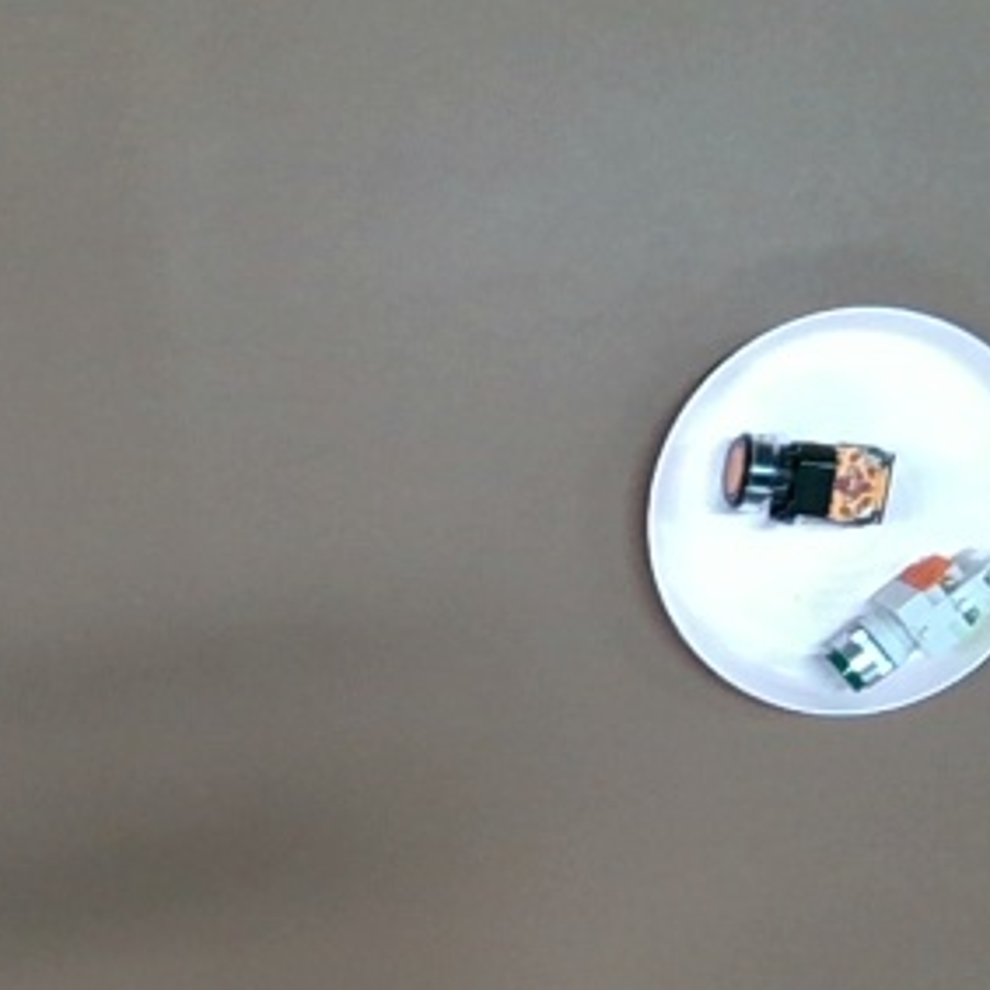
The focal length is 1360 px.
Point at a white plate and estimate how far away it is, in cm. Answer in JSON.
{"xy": [757, 589], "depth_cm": 63.5}
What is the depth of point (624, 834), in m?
0.67
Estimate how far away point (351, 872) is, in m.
0.68
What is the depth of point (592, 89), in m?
0.59
